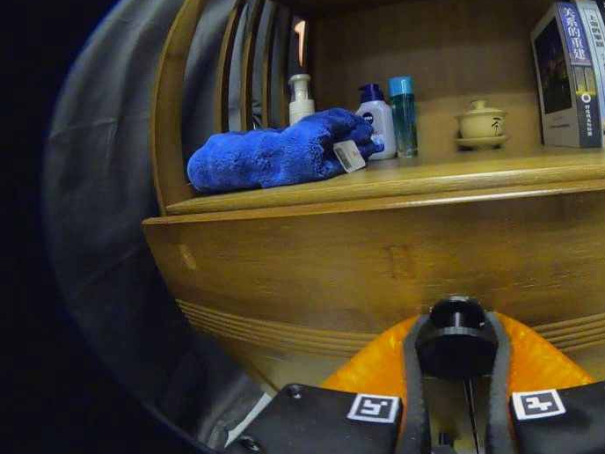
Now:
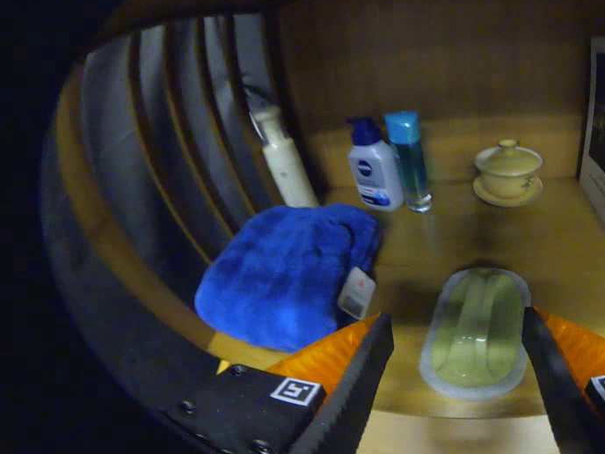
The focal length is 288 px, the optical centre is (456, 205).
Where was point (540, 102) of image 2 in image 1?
[501, 83]
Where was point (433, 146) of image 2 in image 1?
[422, 119]
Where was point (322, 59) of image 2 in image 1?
[344, 58]
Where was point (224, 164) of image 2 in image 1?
[263, 94]
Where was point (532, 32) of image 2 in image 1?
[490, 37]
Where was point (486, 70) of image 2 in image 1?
[460, 63]
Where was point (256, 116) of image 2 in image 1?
[292, 77]
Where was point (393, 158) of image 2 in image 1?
[391, 111]
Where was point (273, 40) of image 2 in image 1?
[311, 42]
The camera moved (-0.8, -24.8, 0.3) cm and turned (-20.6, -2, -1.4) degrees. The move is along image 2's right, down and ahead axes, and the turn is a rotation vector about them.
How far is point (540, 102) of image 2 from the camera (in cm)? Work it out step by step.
Same point in image 1: (501, 83)
Lens distortion: too large to triangulate
Depth ≈ 35.6 cm
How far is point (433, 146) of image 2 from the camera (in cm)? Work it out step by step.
Same point in image 1: (422, 119)
Lens distortion: too large to triangulate
Depth ≈ 40.7 cm
